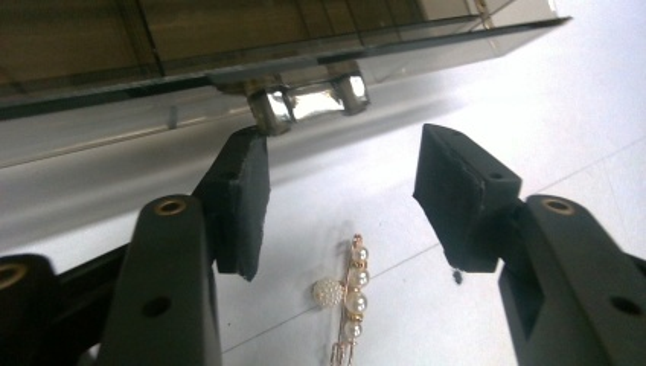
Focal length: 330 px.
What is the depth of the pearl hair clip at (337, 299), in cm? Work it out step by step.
Actual size ≈ 2.3 cm
Endpoints: (314, 299), (366, 299)
Size in the image = 366 − 314 = 52 px
Depth = focal length × actual size ÷ size in the image = 330 × 2.3 ÷ 52 = 14.6 cm
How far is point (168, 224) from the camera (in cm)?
7.0
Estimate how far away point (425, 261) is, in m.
0.165
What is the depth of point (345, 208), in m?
0.150
